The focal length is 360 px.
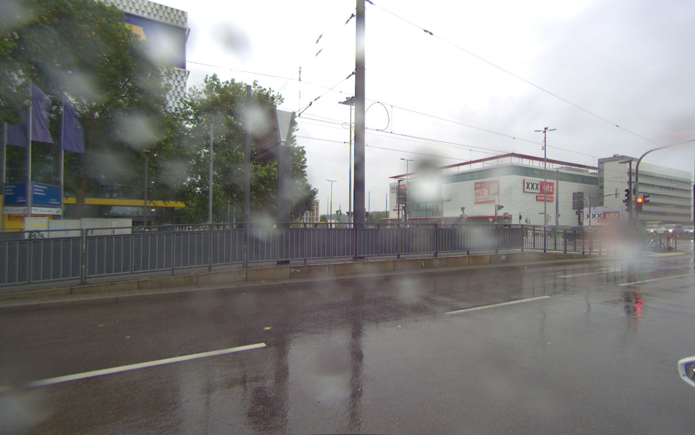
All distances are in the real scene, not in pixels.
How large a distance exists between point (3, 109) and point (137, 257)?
73.1 ft

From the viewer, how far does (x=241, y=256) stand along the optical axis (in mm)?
7752

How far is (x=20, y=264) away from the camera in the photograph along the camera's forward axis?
19.3 ft

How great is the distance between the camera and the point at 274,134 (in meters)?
8.53

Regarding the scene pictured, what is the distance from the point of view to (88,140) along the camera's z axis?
1243 inches

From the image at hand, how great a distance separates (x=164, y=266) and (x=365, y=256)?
4.75 m

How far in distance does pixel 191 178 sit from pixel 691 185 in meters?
35.6

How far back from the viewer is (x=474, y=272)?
10.1 metres

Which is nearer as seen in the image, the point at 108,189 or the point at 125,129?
the point at 125,129

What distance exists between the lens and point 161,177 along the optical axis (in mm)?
32155

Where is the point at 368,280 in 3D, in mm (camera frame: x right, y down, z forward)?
(440, 1397, 8566)

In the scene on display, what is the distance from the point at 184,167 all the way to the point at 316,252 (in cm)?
2803

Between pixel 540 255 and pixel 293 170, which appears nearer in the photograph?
pixel 540 255

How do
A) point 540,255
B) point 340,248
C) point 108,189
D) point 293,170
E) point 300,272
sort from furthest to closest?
point 108,189 → point 293,170 → point 540,255 → point 340,248 → point 300,272

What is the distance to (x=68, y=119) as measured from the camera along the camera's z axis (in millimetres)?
27788

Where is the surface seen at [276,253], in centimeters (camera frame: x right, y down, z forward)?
(-169, 73, 815)

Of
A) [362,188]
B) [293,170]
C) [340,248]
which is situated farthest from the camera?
[293,170]

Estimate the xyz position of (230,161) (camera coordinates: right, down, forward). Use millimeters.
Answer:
(-11677, -5450, 34744)

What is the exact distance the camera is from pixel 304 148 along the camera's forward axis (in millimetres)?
40685

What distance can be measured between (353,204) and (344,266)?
5.72ft

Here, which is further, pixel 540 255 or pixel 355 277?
pixel 540 255

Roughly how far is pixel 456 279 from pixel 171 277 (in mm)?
7901

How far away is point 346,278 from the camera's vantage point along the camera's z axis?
8490mm
